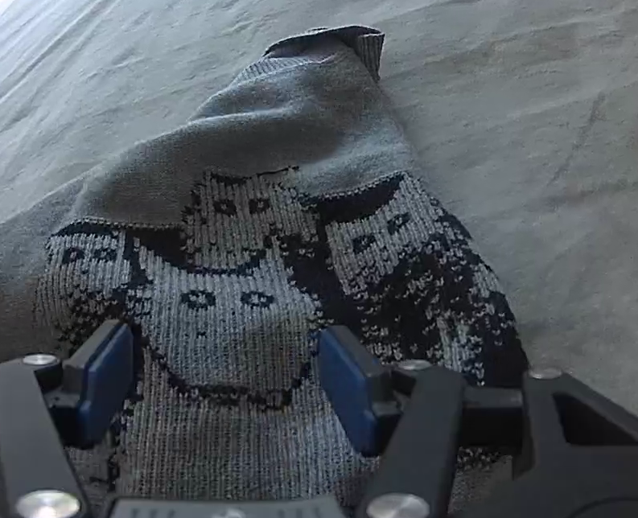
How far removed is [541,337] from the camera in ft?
0.700

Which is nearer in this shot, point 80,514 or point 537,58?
point 80,514

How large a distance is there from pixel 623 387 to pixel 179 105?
13.19 inches

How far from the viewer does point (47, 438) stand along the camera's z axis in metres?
0.070

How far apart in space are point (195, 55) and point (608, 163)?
1.049 ft

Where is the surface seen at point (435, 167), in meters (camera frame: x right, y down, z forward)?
(0.057, -0.043, 0.284)

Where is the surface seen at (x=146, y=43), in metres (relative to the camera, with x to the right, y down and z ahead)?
(-0.149, -0.189, 0.484)

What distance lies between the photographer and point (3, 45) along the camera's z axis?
2.133 feet

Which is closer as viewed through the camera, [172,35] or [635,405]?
[635,405]

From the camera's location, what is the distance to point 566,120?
0.271 meters

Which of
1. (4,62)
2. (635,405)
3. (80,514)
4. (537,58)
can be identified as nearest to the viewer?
(80,514)

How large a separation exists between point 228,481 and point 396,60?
26.5cm

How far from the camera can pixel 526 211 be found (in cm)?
25.1

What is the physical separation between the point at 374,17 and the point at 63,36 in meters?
0.383

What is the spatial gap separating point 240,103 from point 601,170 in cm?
16.3

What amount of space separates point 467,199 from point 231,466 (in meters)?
0.161

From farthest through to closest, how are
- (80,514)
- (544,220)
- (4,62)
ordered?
(4,62), (544,220), (80,514)

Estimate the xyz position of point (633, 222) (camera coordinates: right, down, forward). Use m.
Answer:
(0.133, -0.012, 0.227)

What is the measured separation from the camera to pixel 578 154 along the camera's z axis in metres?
0.257

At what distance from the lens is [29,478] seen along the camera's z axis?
61mm

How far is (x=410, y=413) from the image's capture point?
3.33 inches

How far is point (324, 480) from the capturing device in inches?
6.36

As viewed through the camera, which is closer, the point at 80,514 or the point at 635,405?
the point at 80,514
